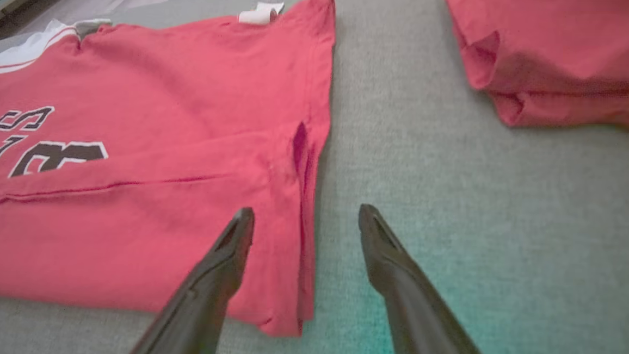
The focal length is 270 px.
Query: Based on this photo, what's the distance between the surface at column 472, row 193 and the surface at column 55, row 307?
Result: 20.8 cm
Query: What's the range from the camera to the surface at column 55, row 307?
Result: 11.8 cm
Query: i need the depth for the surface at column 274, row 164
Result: 12.4 cm
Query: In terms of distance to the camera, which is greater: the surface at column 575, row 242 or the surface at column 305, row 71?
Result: the surface at column 305, row 71
